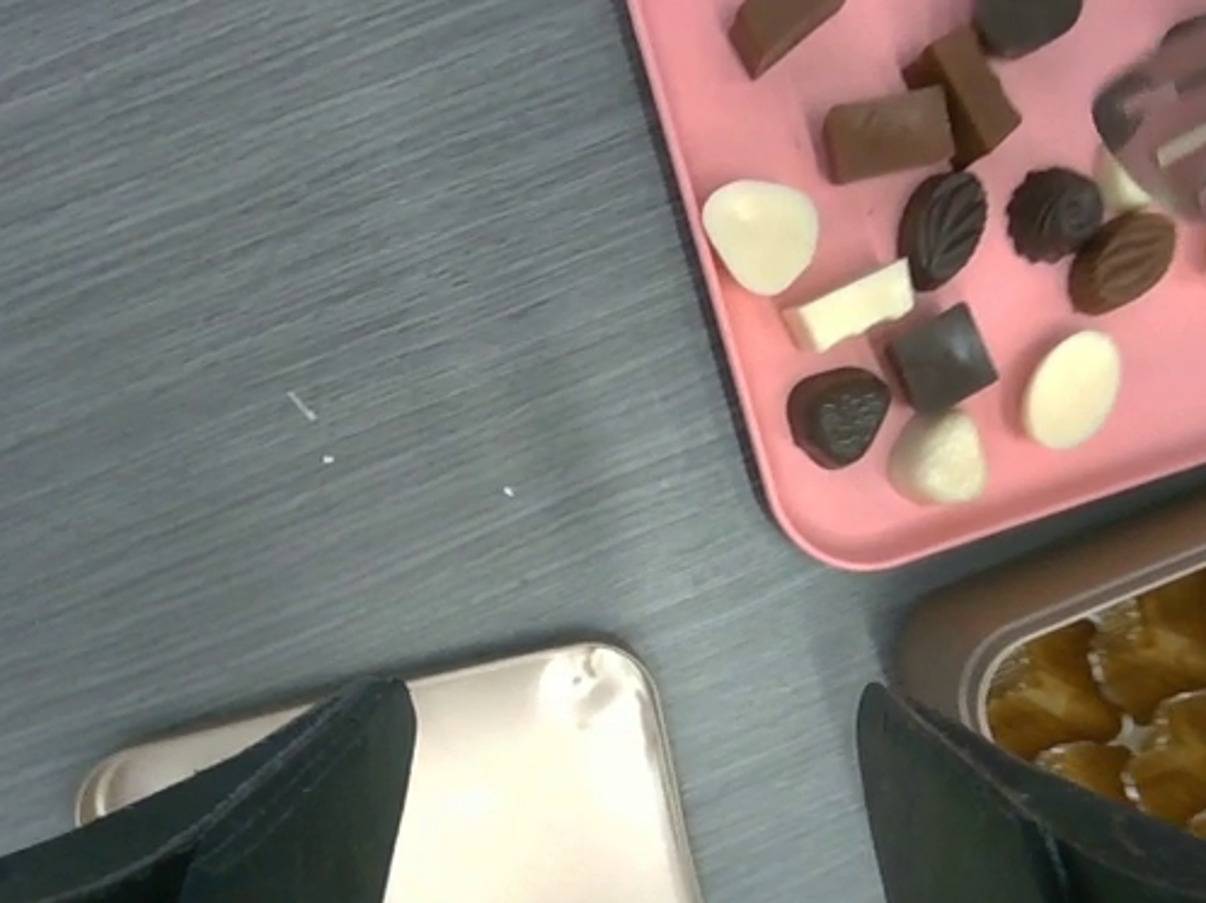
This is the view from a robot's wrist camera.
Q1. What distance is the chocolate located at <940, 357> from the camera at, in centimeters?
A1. The camera sees the chocolate located at <940, 357> at a depth of 29.0 centimeters.

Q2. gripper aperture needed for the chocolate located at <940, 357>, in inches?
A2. The true width of the chocolate located at <940, 357> is 1.1 inches.

